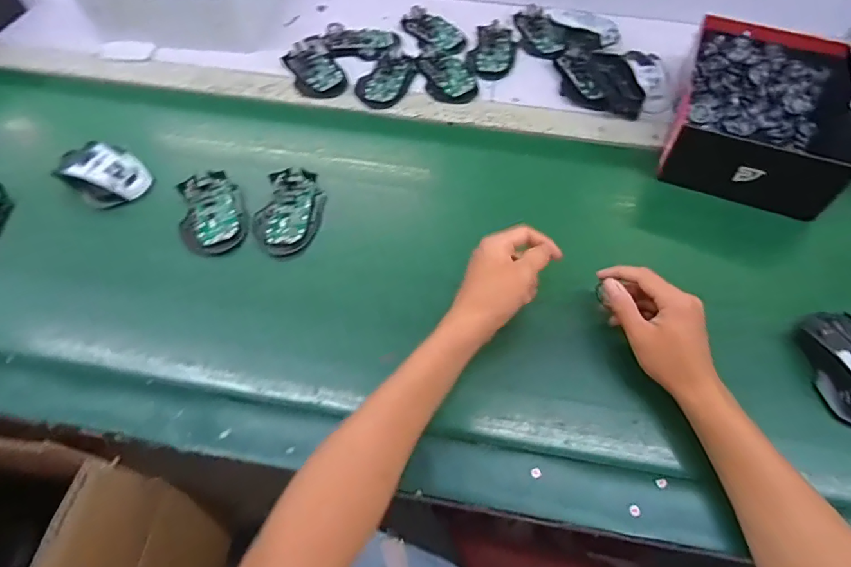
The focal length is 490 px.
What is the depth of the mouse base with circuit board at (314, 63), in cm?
71.5
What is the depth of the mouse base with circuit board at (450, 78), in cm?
70.5
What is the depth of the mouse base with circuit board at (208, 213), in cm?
58.1
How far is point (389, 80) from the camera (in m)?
0.698
